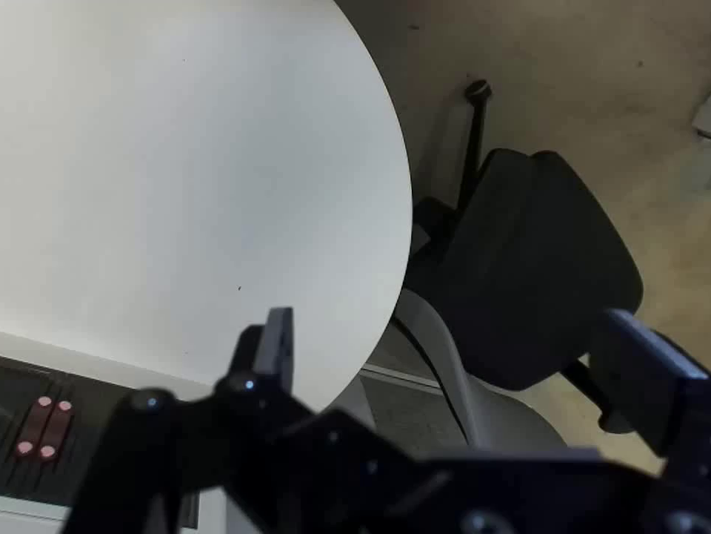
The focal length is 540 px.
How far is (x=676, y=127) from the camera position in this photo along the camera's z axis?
167.6cm

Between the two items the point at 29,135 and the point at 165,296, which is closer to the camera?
the point at 29,135

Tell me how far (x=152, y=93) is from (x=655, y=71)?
4.829 ft

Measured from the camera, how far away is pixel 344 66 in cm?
65.1

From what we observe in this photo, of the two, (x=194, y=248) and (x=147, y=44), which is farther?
(x=194, y=248)

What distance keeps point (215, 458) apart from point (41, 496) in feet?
1.901

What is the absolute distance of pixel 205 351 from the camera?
2.679 feet

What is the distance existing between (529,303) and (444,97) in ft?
1.983

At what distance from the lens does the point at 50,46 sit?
1.906 ft

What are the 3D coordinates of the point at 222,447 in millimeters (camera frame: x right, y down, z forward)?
(-27, 37, 110)

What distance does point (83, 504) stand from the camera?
81mm

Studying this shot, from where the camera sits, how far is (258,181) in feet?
2.305

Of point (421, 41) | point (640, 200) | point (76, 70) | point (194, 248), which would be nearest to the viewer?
point (76, 70)

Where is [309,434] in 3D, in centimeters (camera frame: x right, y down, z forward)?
(-0.8, 2.9, 9.3)

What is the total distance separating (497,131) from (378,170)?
934 millimetres

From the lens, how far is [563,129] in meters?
1.591

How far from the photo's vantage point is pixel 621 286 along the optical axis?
1270 mm

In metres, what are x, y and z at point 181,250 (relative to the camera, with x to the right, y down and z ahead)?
(-0.236, -0.023, 0.729)

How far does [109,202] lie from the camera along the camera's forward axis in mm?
677

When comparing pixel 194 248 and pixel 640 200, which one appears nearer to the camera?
pixel 194 248

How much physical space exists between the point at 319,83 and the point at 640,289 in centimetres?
100.1

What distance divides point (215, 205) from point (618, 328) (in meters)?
0.620

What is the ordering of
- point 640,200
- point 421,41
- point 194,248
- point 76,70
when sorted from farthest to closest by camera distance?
point 640,200 → point 421,41 → point 194,248 → point 76,70
